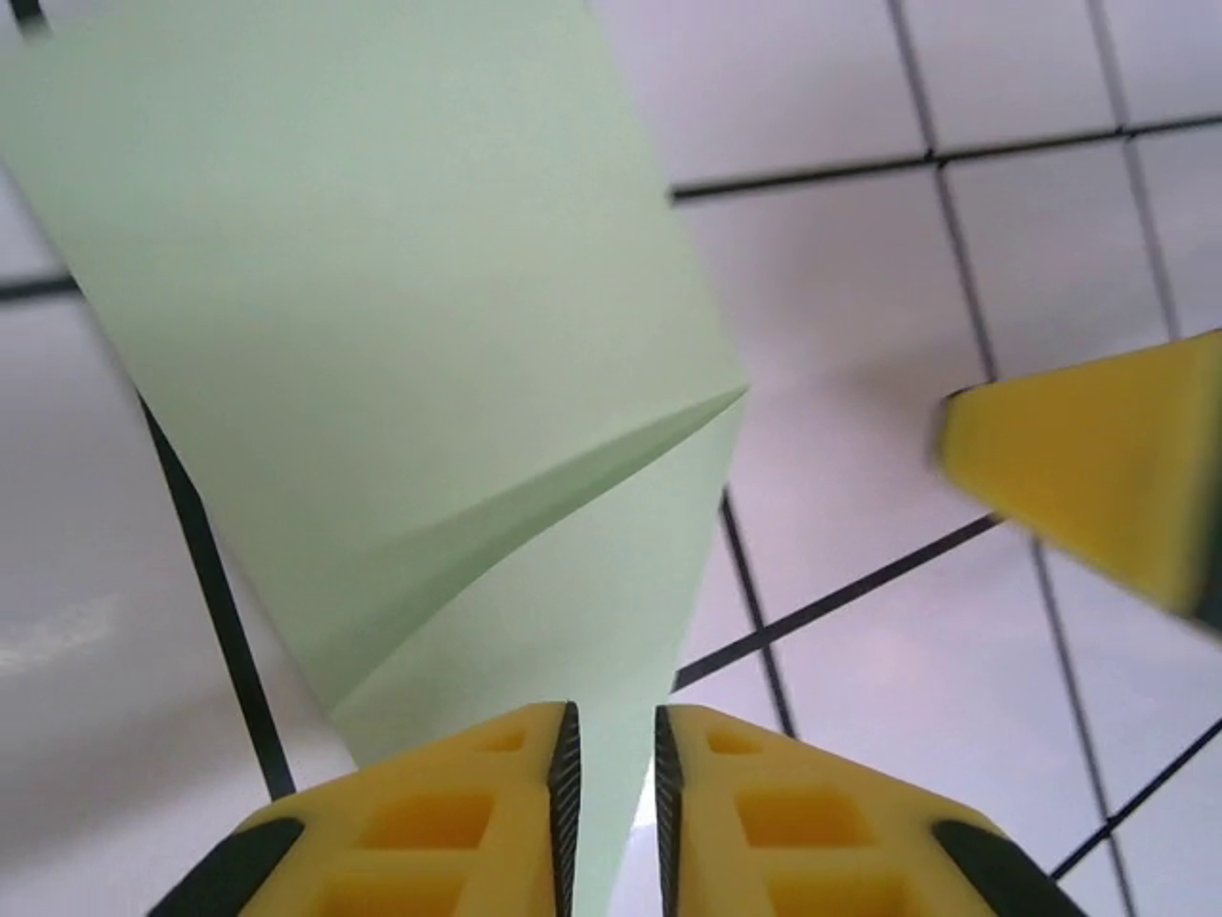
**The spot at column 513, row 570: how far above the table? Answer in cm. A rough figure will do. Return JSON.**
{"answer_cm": 0}

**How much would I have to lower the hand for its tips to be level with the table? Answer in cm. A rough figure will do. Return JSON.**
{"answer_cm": 5}

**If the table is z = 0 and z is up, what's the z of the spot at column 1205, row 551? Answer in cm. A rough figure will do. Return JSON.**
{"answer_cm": 9}

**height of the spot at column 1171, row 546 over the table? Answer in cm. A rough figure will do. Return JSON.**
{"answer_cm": 9}

